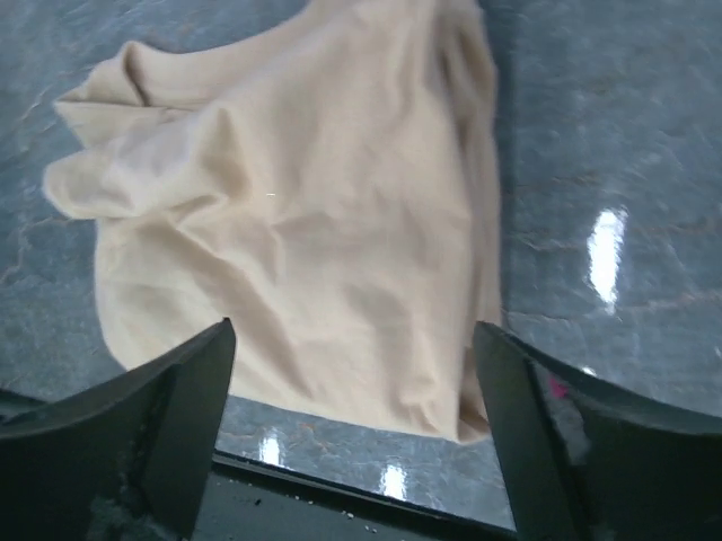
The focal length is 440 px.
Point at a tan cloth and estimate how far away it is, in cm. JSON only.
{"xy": [289, 180], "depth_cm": 23.3}
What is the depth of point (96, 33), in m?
0.315
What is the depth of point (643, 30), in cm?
19.5
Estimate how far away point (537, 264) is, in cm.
23.1
